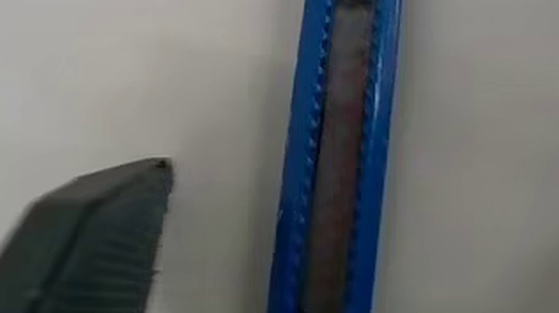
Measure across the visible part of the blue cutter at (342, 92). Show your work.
Real size ~ 1.4 cm
Edges: (295, 87), (391, 98)
Apparent size = sqrt((391 - 295)**2 + (98 - 87)**2) = 97 px
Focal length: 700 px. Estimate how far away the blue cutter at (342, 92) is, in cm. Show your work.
Distance = focal length * real size / apparent size = 700 * 1.4 / 97 = 10.1 cm
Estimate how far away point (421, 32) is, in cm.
11.1
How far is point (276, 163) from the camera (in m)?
0.106
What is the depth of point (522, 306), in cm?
9.7
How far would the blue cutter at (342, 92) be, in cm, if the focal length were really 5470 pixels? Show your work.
Distance = focal length * real size / apparent size = 5470 * 1.4 / 97 = 78.9 cm
